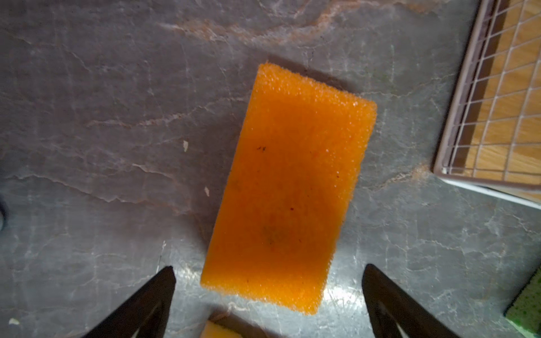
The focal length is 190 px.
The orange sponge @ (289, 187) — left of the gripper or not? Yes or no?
No
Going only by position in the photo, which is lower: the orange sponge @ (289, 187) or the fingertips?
The fingertips
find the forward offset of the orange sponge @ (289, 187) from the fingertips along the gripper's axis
25 mm
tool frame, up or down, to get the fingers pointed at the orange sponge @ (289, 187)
Up
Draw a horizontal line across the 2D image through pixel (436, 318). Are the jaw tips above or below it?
Above
